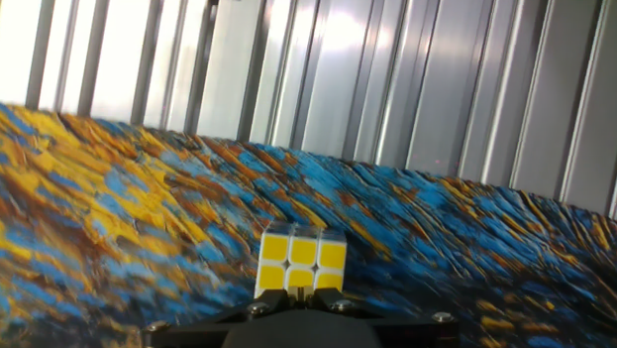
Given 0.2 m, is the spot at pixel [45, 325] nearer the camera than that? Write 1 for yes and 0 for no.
0
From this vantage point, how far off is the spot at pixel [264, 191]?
The spot at pixel [264, 191] sits about 33.6 cm away.
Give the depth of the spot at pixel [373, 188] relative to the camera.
The camera is 33.5 cm from the spot at pixel [373, 188].
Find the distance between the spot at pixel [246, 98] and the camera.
The camera is 33.7 cm from the spot at pixel [246, 98].
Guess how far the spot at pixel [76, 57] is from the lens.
The spot at pixel [76, 57] sits about 33.7 cm away.
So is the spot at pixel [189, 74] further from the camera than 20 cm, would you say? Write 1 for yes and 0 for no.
1
